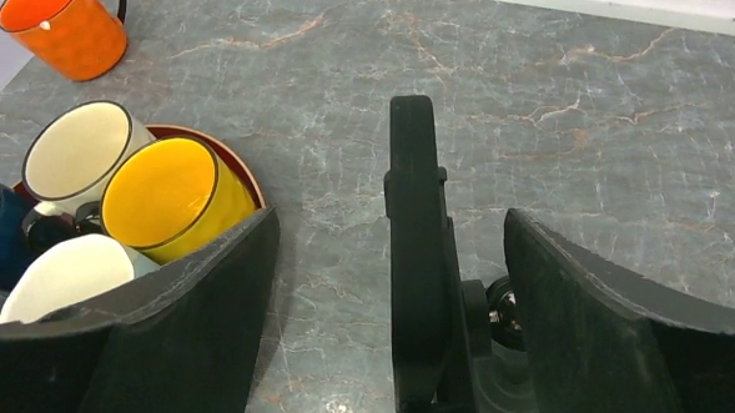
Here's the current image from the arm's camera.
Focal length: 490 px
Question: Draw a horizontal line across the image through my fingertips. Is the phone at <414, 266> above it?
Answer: No.

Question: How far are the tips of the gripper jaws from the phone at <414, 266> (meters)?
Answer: Around 0.040 meters, I'd say.

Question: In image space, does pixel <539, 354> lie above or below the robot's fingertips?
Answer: Pixel <539, 354> appears below the robot's fingertips in the photo.

